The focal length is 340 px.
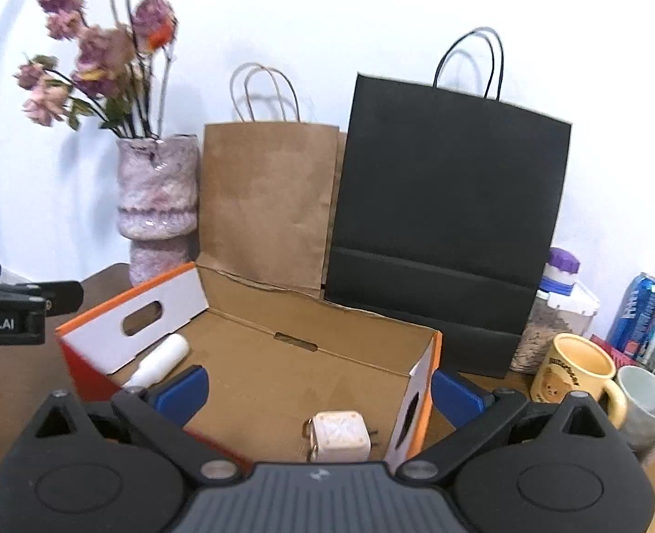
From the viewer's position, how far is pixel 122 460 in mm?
49

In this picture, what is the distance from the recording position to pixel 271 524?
0.132 ft

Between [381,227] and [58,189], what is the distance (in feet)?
2.460

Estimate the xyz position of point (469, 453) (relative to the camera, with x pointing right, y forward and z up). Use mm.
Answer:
(30, 59, -38)

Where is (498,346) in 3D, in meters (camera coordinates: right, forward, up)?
(0.213, 0.380, -0.096)

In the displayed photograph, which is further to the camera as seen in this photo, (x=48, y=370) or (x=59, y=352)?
(x=59, y=352)

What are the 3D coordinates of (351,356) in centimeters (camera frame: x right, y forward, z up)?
(2.9, 40.0, -10.7)

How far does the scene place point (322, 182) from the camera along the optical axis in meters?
0.433

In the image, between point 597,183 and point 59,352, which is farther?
point 597,183

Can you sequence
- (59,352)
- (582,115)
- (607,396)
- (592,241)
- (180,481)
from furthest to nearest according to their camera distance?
1. (592,241)
2. (582,115)
3. (59,352)
4. (607,396)
5. (180,481)

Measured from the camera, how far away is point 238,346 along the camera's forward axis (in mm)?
399

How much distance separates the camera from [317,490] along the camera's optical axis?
1.92 inches

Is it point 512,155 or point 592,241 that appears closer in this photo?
point 512,155

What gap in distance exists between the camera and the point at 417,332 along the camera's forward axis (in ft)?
1.182

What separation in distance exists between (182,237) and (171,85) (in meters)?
0.270

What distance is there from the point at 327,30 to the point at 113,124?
13.19 inches

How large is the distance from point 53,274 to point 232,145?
27.05 inches

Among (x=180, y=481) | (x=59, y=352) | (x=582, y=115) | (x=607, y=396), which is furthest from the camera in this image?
(x=582, y=115)

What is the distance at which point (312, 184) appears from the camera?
43.2 centimetres

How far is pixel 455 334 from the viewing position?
1.279ft

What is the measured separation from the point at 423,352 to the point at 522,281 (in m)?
0.144

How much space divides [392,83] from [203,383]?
0.345 meters

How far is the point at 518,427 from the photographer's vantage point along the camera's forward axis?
0.073 m
